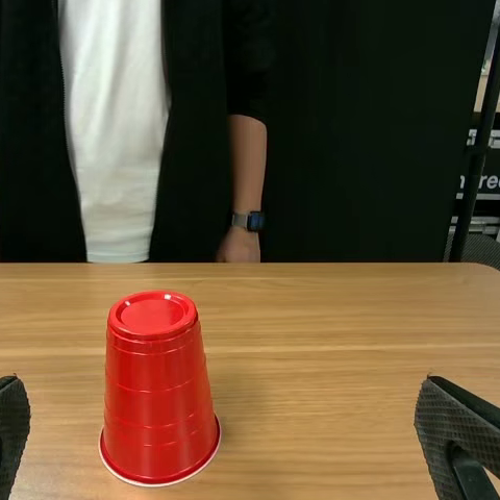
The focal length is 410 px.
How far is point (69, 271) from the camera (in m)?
0.617
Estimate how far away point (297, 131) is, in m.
0.893
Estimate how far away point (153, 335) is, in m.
0.262
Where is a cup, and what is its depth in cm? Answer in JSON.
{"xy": [160, 431], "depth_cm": 27.7}
